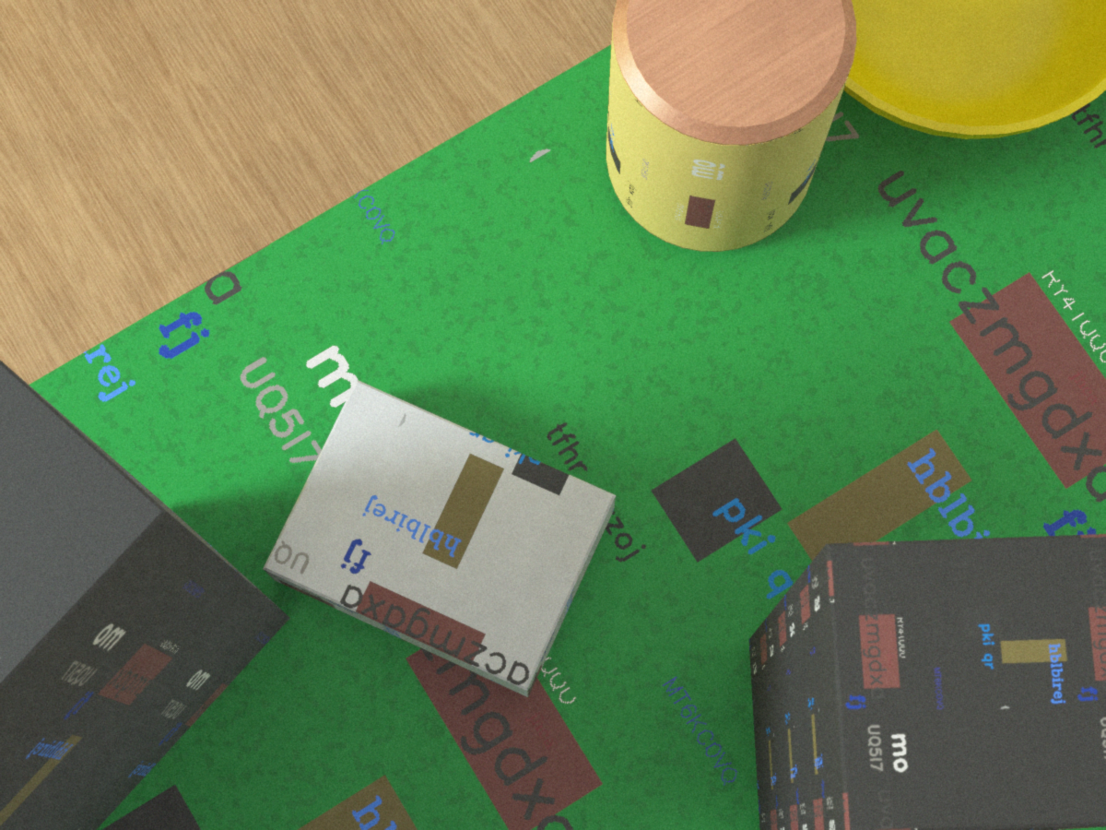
1. Need depth of the point at (x=805, y=658) from the camera.
About 48.8 cm
2. How far from the camera would you say the box at (x=441, y=537) is?
About 61.5 cm
3. Quick one: the can at (x=722, y=112) nearer the lens than the point at (x=535, y=317)? Write 1 for yes and 0 for no.
1
4. The point at (x=795, y=715) — depth?
About 51.1 cm
5. What's the camera's distance to the point at (x=515, y=683)?
About 60.5 cm
